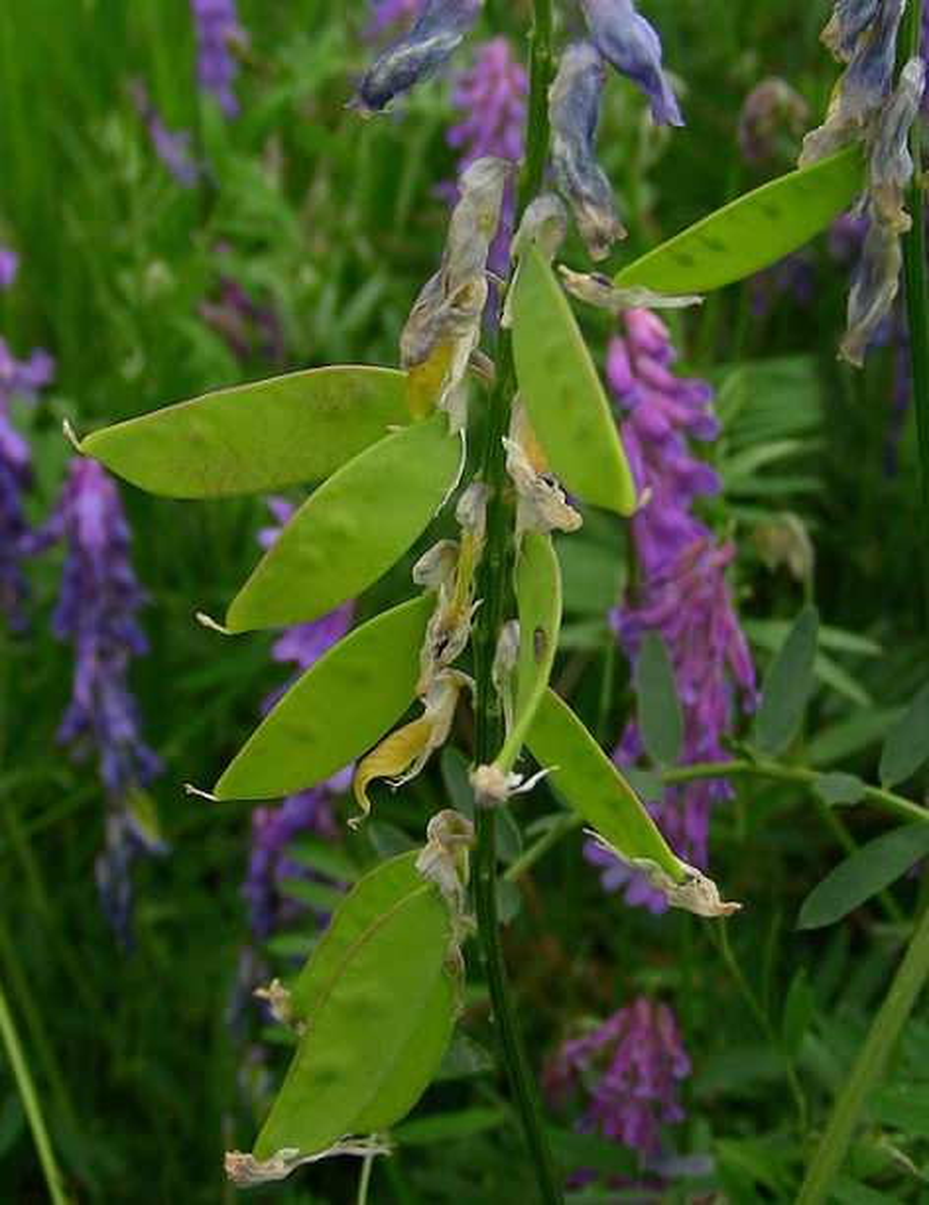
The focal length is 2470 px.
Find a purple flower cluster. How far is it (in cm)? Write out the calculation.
Position in the image: (674, 581)
Opposite edges: (644, 310), (662, 906)
Apparent span = sqrt((662 - 644)^2 + (906 - 310)^2) = 596 px
True span ≈ 6.4 cm
Distance = focal length * true span / apparent span = 2470 * 6.4 / 596 = 26.5 cm
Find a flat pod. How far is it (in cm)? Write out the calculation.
Position in the image: (254, 434)
Opposite edges: (81, 449), (404, 402)
Apparent span = sqrt((404 - 81)^2 + (449 - 402)^2) = 326 px
True span ≈ 2.4 cm
Distance = focal length * true span / apparent span = 2470 * 2.4 / 326 = 18.2 cm
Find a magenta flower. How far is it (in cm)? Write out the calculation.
Position in the image: (622, 1076)
Opposite edges: (575, 1129), (672, 1014)
Apparent span = sqrt((672 - 575)^2 + (1129 - 1014)^2) = 150 px
True span ≈ 1.6 cm
Distance = focal length * true span / apparent span = 2470 * 1.6 / 150 = 26.3 cm
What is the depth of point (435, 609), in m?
0.181
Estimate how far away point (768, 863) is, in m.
0.333
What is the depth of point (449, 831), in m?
0.193
